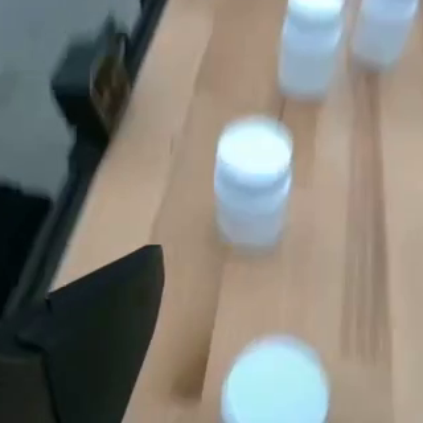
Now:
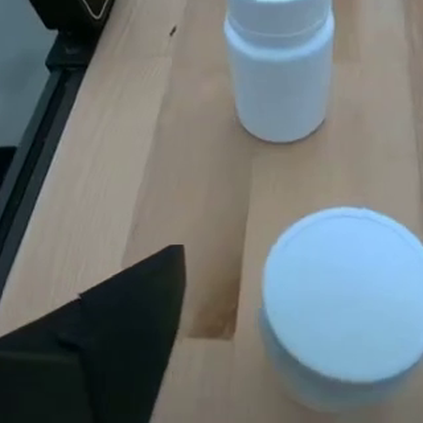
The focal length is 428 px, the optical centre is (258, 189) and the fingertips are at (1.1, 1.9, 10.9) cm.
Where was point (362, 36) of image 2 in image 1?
[318, 164]
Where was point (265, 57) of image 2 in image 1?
[240, 208]
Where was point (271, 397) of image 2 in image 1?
out of view
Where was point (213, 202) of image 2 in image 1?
[192, 296]
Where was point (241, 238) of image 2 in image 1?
[210, 328]
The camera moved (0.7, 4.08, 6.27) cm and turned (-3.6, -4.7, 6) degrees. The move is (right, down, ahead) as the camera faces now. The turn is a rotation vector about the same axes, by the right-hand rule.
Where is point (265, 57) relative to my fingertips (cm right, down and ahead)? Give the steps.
Same point in image 1: (240, 208)
Lens distortion: small
With the camera's turn undone = (240, 208) rotated by (3.6, 4.7, -6) degrees = (276, 181)
Parallax in y = 181 - 57 = 124 px
Pixels from centre = 181 - 189 = -8 px
Depth = (focal length * move down - pixels from centre * move ahead) / parallax = (428 * 4.08 - (-8) * 6.27) / 124 = (1746.24 - (-50.16)) / 124 = 1796.4 / 124 = 14.5 cm
Right of the camera = (x - centre x) * depth / focal length = (265 - 258) * 14.5 / 428 = 0.2 cm
Down from the camera = (y - centre y) * depth / focal length = (57 - 189) * 14.5 / 428 = -4.5 cm
Offset = (right, down, depth) - fingertips = (0.2, -4.5, 14.5) - (1.1, 1.9, 10.9) = (-0.9, -6.4, 3.6) cm
Would the fingertips close on that exact spot? no
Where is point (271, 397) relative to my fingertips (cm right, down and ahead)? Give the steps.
Same point in image 1: out of view, so can't triangulate
Estimated depth ~ 13.6 cm
Right of the camera = (x - centre x) * depth / focal length = (271 - 258) * 13.6 / 428 = 0.4 cm
Down from the camera = (y - centre y) * depth / focal length = (397 - 189) * 13.6 / 428 = 6.6 cm
Offset = (right, down, depth) - fingertips = (0.4, 6.6, 13.6) - (1.1, 1.9, 10.9) = (-0.7, 4.7, 2.7) cm
Would the fingertips close on that exact spot? no
